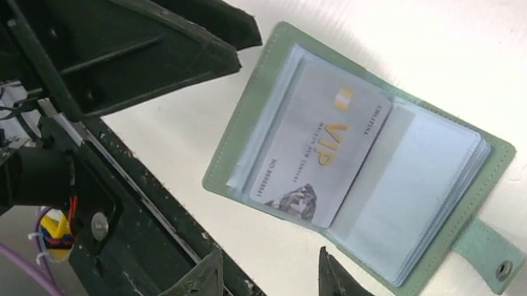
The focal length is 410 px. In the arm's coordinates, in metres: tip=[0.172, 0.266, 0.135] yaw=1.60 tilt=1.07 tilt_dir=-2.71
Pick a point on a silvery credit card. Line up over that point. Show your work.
Silvery credit card: pixel (326, 150)
Going straight down, the gripper lands at: (393, 253)
Offset right in the picture ≈ -0.032 m
Offset up in the picture ≈ 0.062 m
Picture right, in the arm's axes = (cos(yaw), sin(yaw)) = (cos(1.60), sin(1.60)) = (-0.029, 1.000)
Picture up, in the arm's axes = (-sin(yaw), cos(yaw)) = (-1.000, -0.029)
Move = offset right × picture right + offset up × picture up = -0.032 × (-0.029, 1.000) + 0.062 × (-1.000, -0.029) = (-0.061, -0.034) m
Target = tip + move = (0.172, 0.266) + (-0.061, -0.034) = (0.111, 0.232) m
Length of the move = √((-0.061)² + (-0.034)²) = 0.070 m
Lined up to begin with (within 0.02 m)? 0.070 ≥ 0.02, so no
